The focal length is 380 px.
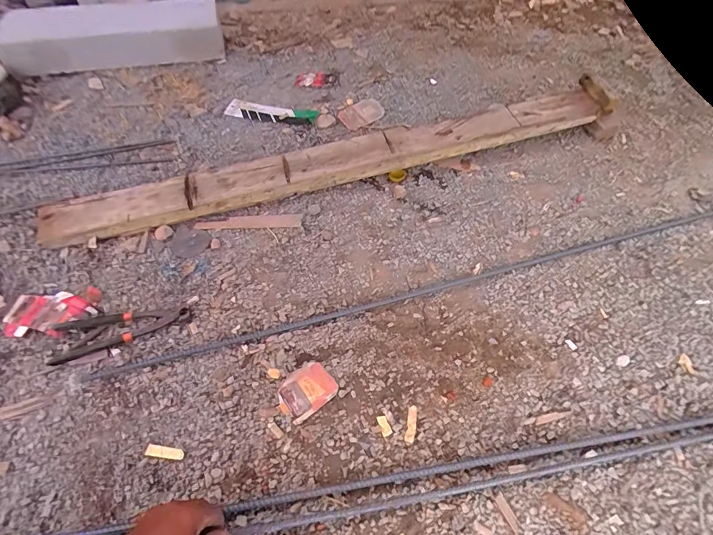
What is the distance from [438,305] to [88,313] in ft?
2.03

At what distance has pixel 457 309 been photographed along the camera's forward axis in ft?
2.35

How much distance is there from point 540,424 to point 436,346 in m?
0.20

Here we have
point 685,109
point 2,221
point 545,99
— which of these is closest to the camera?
point 2,221

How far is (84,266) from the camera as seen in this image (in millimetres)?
699

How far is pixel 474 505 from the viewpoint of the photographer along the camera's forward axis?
527 mm

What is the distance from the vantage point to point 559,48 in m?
1.31

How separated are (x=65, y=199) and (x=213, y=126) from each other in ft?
1.19

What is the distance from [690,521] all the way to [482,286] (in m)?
0.43

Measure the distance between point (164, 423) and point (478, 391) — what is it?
0.49 metres

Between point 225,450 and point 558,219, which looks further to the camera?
point 558,219

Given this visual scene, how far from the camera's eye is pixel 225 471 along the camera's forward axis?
21.54 inches

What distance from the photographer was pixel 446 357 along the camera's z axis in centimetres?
66.0

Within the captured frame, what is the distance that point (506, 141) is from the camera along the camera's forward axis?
3.097 feet

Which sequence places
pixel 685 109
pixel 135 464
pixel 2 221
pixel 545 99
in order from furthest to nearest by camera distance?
pixel 685 109
pixel 545 99
pixel 2 221
pixel 135 464

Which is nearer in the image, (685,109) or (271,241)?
(271,241)

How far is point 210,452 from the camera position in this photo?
0.56m

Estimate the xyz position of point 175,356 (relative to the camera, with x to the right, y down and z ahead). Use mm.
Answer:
(-298, 146, 626)

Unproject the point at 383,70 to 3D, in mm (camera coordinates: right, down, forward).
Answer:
(83, -617, 1196)

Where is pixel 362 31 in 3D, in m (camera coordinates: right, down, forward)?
(0.021, -0.869, 1.407)

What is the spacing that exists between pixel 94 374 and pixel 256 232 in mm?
368

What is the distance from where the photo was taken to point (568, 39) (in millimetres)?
1372

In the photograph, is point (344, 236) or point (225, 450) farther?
point (344, 236)
